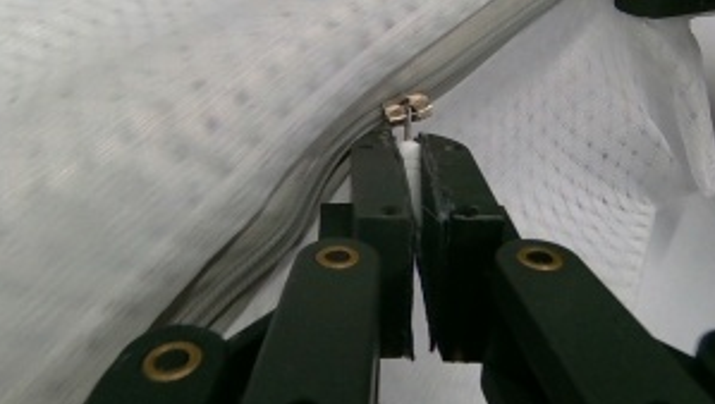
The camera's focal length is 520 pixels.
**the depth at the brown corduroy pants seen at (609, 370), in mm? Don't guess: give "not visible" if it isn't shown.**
not visible

**Is there a zip in view? True or false?**
True.

